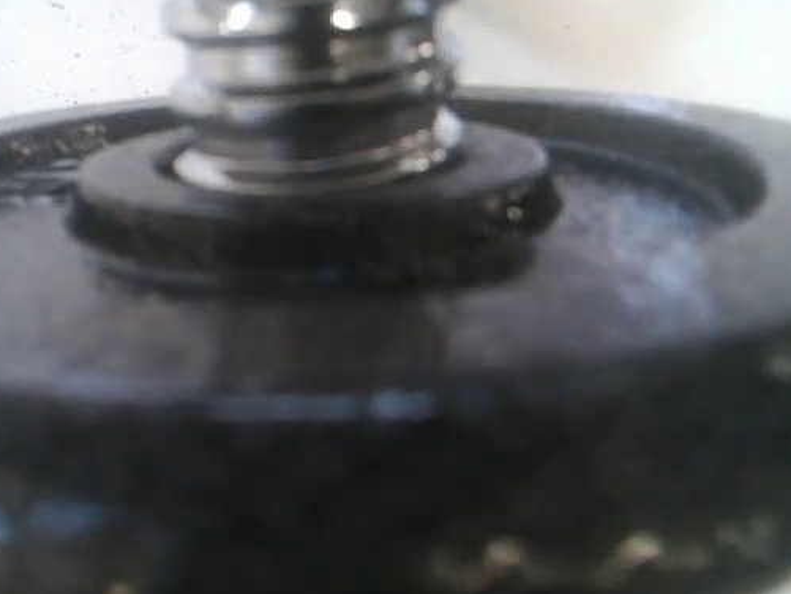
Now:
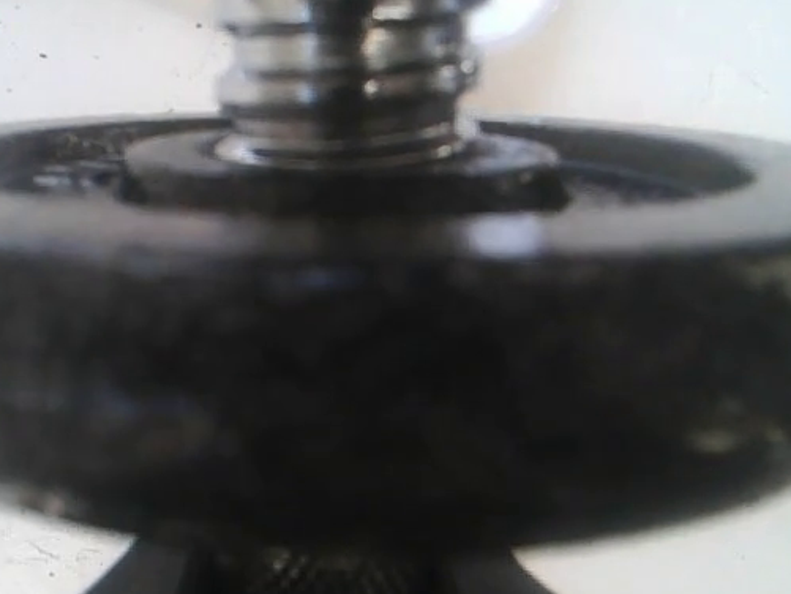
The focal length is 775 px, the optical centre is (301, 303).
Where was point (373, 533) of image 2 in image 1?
moved
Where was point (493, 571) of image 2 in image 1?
on the gripper
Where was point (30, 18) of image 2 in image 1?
out of view
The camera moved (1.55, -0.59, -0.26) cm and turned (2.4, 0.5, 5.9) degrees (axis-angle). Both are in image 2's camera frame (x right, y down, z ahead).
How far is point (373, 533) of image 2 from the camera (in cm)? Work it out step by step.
Same point in image 1: it moved, so can't triangulate
Depth by eye ≈ 8.0 cm
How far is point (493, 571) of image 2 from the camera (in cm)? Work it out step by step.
Same point in image 1: it moves with the camera, so can't triangulate
Depth by eye ≈ 8.3 cm
